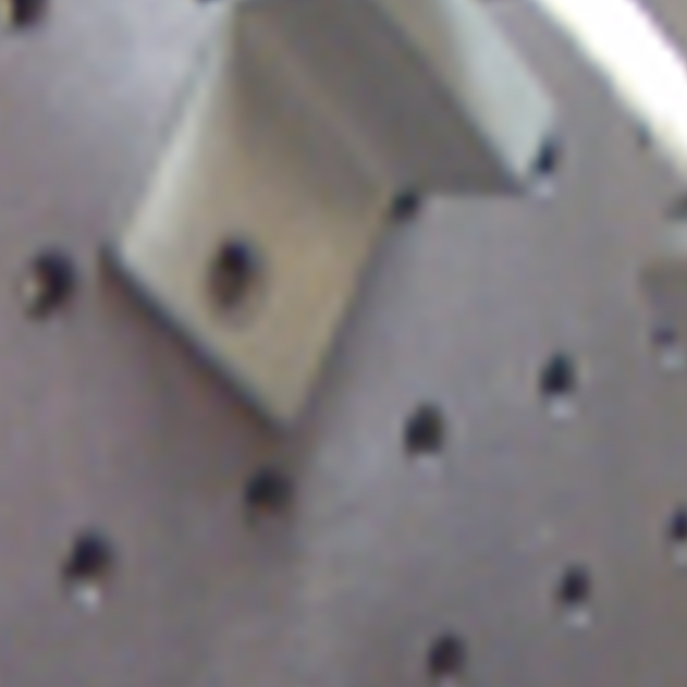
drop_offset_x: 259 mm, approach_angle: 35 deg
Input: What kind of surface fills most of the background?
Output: A grey surface dotted with holes
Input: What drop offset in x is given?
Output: The drop offset in x is 259 mm.
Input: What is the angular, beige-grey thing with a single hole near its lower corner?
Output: A bent bracket-like piece
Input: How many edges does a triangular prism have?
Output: A triangular prism has nine edges.
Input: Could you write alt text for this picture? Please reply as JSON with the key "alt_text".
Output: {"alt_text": "Blurry close-up of an angled, beige-grey piece with a hole in it, resting on a grey perforated surface."}
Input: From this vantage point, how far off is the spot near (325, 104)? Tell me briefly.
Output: Looks like 15.9 cm.
